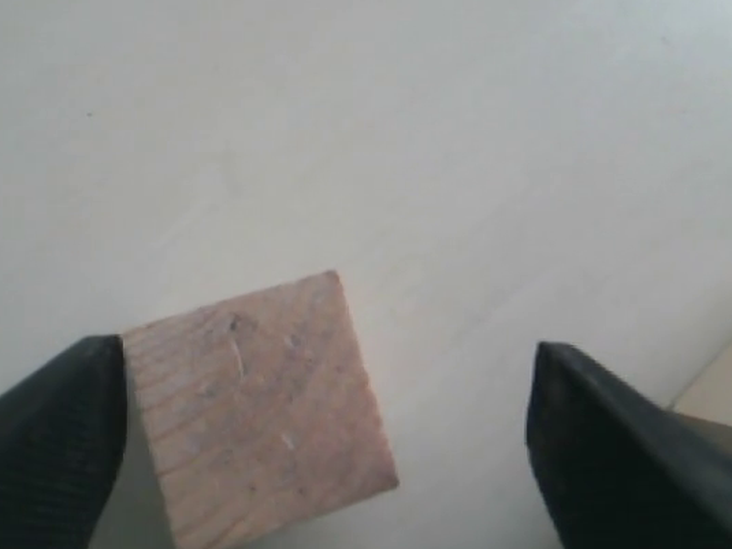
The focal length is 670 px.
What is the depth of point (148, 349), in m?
0.109
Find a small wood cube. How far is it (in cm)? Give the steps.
Position in the image: (256, 400)
Opposite edges: (225, 302), (291, 524)
Apparent span = √((291 - 225)² + (524 - 302)²) = 232 px
Actual span ≈ 3.7 cm
Distance from the camera = focal length × actual span / apparent span = 670 × 3.7 / 232 = 10.7 cm
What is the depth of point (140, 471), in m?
0.144
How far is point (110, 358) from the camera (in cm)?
11.0
